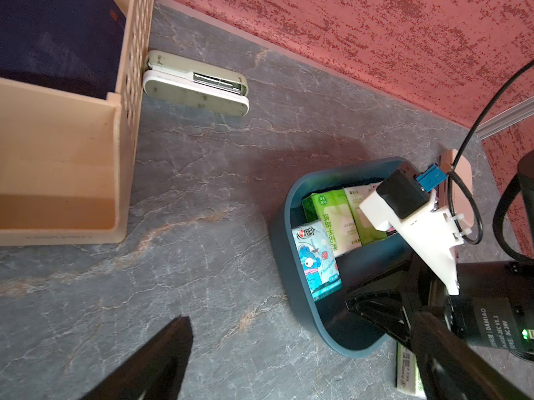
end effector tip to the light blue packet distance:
14.5 cm
